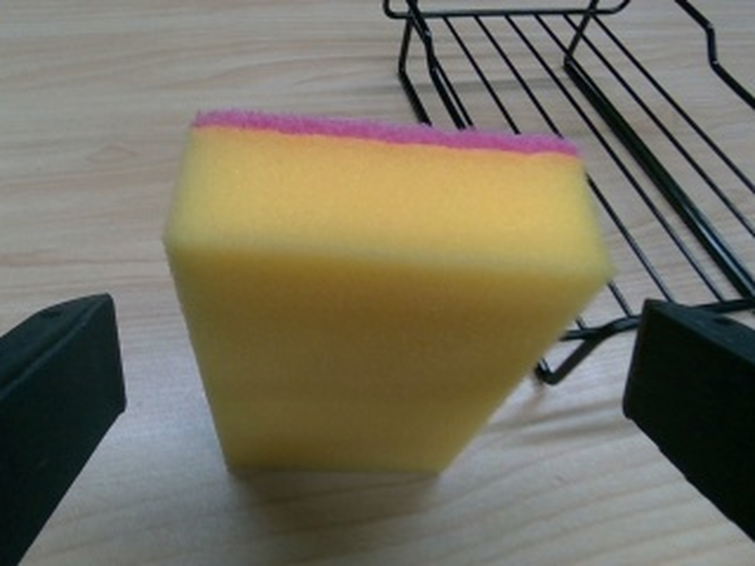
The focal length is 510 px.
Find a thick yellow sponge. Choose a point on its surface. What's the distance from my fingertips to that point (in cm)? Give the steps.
Where the fingertips would meet: at (364, 317), depth: about 11.4 cm
Thick yellow sponge: at (388, 258), depth: about 7.7 cm
Ahead = object depth - fingertip depth = 7.7 - 11.4 = -3.7 cm
Right of the fingertips: about 0.0 cm
Down from the fingertips: about -1.1 cm
Straight-line distance = sqrt(ahead^2 + right^2 + down^2) = sqrt((-3.7)^2 + 0.0^2 + (-1.1)^2) = 3.9 cm
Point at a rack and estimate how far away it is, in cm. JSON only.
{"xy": [534, 69], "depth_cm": 30.5}
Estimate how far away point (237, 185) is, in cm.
8.0
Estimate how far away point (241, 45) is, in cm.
29.6
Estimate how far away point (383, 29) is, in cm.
31.8
